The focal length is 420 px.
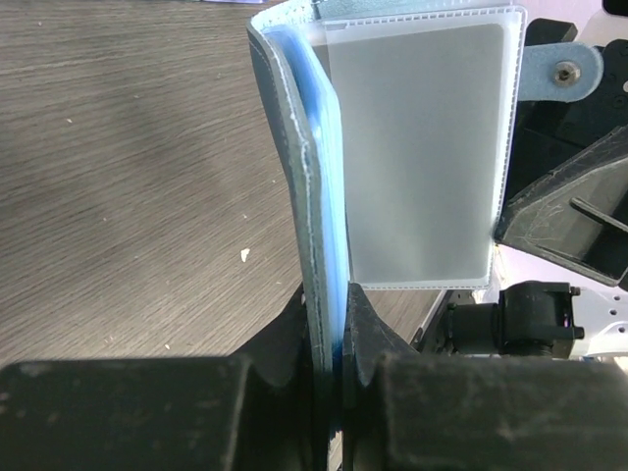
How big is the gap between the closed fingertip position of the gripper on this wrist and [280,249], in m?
0.18

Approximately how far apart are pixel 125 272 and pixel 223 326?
0.07 m

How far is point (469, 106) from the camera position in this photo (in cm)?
12.9

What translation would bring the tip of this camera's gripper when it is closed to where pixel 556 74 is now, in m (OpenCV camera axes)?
(0.087, -0.079, 0.004)

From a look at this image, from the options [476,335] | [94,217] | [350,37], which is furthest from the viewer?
[476,335]

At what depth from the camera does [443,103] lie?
130mm

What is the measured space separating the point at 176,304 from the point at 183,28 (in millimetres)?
184

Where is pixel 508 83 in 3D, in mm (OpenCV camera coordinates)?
(58, -45, 123)

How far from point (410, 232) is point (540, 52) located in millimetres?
83

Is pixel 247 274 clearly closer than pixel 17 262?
No

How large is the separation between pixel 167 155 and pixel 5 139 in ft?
0.27

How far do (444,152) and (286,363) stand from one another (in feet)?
0.30

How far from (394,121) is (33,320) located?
0.18m

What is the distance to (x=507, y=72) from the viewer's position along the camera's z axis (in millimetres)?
122

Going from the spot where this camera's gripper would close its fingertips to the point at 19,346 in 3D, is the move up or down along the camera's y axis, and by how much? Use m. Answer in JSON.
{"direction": "down", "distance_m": 0.030}

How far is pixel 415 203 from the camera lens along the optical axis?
14.6 cm

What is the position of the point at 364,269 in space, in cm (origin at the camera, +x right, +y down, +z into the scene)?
(1.9, 1.3, 15.6)

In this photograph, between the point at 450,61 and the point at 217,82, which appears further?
the point at 217,82

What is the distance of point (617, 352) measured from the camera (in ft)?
1.37

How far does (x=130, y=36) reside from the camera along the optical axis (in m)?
0.26

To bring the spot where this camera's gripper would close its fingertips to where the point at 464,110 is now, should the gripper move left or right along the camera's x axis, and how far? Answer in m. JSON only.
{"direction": "right", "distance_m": 0.042}

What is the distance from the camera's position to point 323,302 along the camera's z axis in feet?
0.31

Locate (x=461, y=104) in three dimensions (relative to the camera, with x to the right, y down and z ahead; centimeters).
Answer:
(4.6, -4.1, 12.9)

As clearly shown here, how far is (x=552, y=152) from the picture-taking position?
7.04 inches

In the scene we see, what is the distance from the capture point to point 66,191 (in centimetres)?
21.6

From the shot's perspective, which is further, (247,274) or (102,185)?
(247,274)

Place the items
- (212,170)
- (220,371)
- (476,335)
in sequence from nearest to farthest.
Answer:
(220,371) → (212,170) → (476,335)
